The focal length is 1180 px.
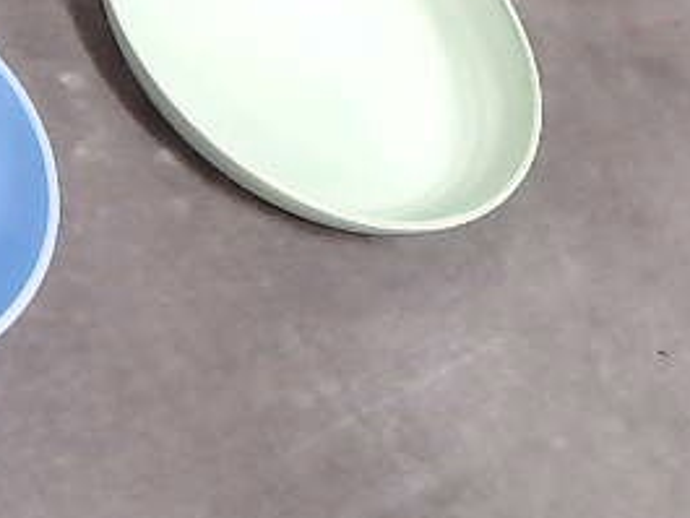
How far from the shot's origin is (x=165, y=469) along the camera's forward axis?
0.362 meters

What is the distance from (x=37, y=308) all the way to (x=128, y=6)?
5.19 inches

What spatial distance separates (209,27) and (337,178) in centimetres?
7.7

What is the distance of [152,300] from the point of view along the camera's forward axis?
0.392m

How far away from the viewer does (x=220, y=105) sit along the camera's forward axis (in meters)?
0.446

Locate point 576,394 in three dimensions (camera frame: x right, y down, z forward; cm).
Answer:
(9.1, 5.4, 48.0)

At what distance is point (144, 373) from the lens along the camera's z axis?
375 mm

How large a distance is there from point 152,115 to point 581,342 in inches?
7.79

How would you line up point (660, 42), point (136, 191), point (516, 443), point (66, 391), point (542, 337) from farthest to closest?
point (660, 42), point (542, 337), point (516, 443), point (136, 191), point (66, 391)

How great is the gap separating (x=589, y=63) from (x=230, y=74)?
21.6 centimetres

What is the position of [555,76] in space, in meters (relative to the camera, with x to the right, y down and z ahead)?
(0.097, -0.085, 0.582)

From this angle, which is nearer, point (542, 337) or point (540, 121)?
point (542, 337)

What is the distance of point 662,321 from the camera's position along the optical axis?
1.745 ft

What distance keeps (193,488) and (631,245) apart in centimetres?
26.2

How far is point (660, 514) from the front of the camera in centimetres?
47.1

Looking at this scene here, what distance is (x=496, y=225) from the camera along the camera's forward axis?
1.660 feet

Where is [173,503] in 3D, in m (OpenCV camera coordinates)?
(-0.053, 0.076, 0.358)

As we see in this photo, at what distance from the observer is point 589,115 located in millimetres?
580

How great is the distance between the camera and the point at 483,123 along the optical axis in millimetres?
514

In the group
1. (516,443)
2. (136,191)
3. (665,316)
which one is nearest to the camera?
(136,191)

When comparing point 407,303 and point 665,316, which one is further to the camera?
point 665,316

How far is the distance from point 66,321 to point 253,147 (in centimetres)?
11.1

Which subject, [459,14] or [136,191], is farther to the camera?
[459,14]
